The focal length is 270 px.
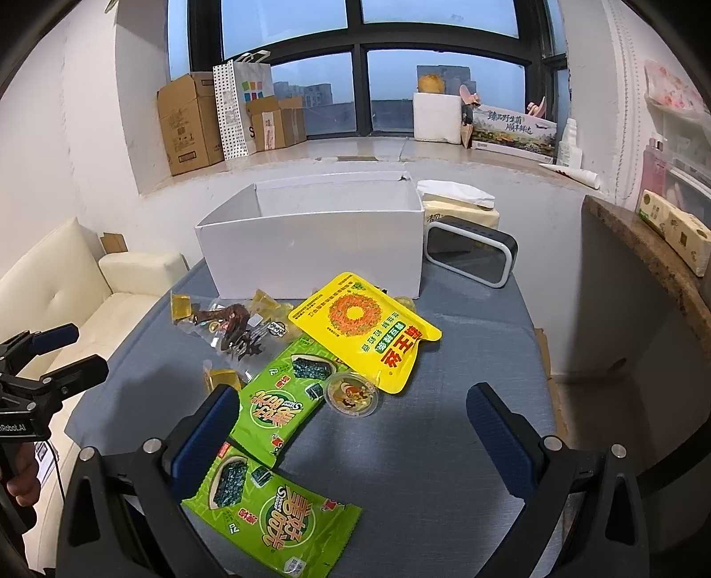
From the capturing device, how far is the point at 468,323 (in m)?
0.302

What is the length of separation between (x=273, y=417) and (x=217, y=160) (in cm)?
97.1

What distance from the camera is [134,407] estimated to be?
0.749 ft

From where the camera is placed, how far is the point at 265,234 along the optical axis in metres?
0.302

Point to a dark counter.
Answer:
(657,259)

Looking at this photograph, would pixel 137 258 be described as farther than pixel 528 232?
Yes

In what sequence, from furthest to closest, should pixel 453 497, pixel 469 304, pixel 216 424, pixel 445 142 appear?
pixel 445 142, pixel 469 304, pixel 453 497, pixel 216 424

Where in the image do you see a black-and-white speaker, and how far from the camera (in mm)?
(471, 251), 345 mm

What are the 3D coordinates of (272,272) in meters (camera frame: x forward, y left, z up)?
(0.337, 0.100, 0.045)

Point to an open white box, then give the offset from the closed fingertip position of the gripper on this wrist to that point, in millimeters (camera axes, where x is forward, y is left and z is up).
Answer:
[311,240], offset (173, 45, 112)

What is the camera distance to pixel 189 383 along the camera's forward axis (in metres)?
0.258

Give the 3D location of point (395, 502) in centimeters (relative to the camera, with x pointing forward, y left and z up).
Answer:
(16.4, -3.3, -14.5)

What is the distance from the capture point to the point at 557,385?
788 mm

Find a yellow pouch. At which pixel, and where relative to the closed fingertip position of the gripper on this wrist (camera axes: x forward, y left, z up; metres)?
(365,329), offset (0.111, -0.012, 0.017)

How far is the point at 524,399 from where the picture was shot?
0.709 ft

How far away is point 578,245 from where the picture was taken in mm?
506

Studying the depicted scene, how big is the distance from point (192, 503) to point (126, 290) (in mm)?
1192

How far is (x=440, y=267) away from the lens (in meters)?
0.395

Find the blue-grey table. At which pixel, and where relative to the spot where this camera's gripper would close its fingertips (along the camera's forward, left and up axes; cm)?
[445, 445], offset (6.7, -7.7, -7.8)

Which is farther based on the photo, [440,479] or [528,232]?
[528,232]

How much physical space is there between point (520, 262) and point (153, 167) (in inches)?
49.44

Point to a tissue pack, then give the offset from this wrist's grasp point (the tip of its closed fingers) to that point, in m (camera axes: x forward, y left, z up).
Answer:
(458, 196), offset (0.251, -0.168, 0.211)

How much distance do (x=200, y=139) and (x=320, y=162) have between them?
55.3 centimetres
